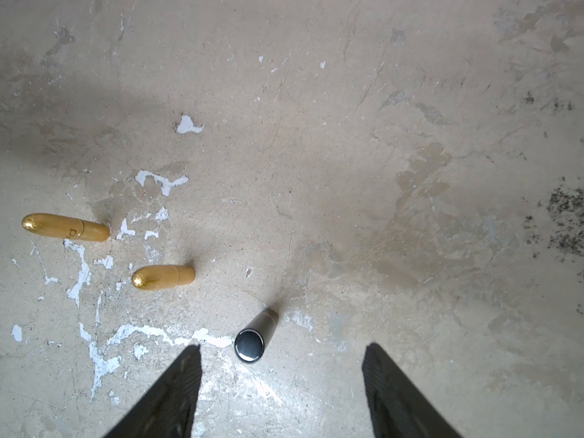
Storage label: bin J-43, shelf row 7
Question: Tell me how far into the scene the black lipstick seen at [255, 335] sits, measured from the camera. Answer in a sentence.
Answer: Its depth is about 156 mm.

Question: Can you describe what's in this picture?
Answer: A few small tube-shaped objects sit on a scuffed, stained surface, with two dark gripper fingers at the bottom edge.

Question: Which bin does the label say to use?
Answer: The label says to use bin J-43.

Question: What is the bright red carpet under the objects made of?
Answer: There's no red carpet; the surface is a worn, greyish-beige one with scuffs and pale patches.

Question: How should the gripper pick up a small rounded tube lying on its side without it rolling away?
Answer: Close the fingers gently and evenly across its narrow sides, keeping it centred between them.

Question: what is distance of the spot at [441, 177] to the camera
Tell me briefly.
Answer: 246 mm.

